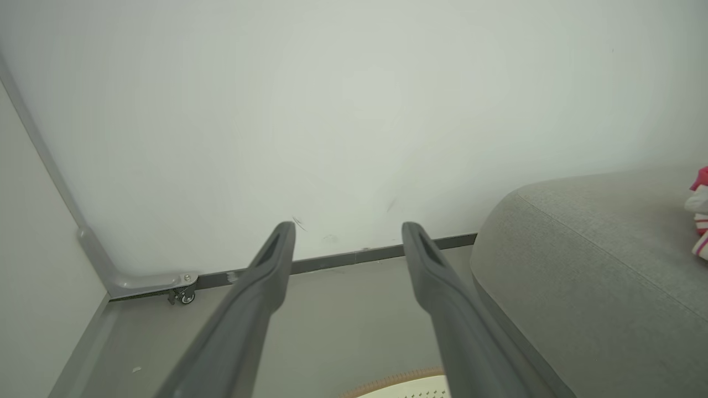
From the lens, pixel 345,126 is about 66.5 centimeters away.
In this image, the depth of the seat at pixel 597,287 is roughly 38.9 centimeters.
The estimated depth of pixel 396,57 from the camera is 61.0 centimeters.
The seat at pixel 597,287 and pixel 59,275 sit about 99.2 centimeters from each other.
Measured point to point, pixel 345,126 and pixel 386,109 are 11.1 centimeters apart.
